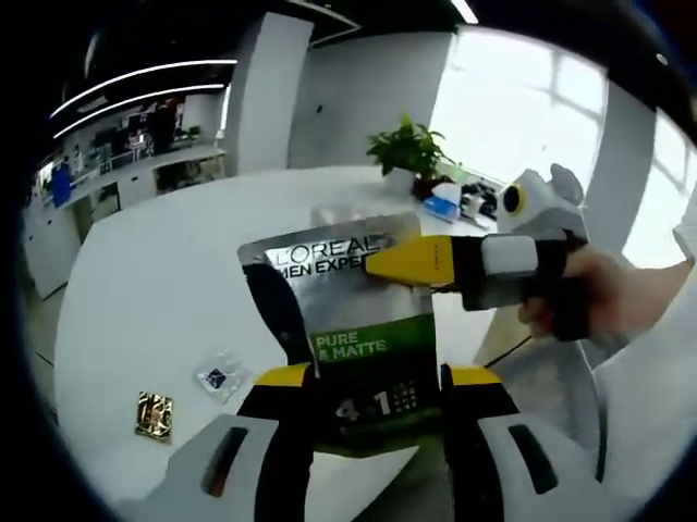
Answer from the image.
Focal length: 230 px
depth from camera for pixel (232, 103)
(Unit: feet) No need to be exact. -> approx. 6 ft
Which of the two, pixel (321, 324) or pixel (389, 106), is further from the camera? -> pixel (389, 106)
Which one is more in the foreground, pixel (293, 174) or pixel (271, 126)? -> pixel (293, 174)
distance camera pixel (412, 101)
(Unit: feet) No need to be exact. -> approx. 7 ft
Guess how far pixel (476, 170) is from the lens. (Unit: feet) No need to be exact. -> approx. 7 ft
Tell me how far it is between pixel (293, 174) and pixel (232, 103). (Unit: feet) No need to be exact. -> approx. 7 ft
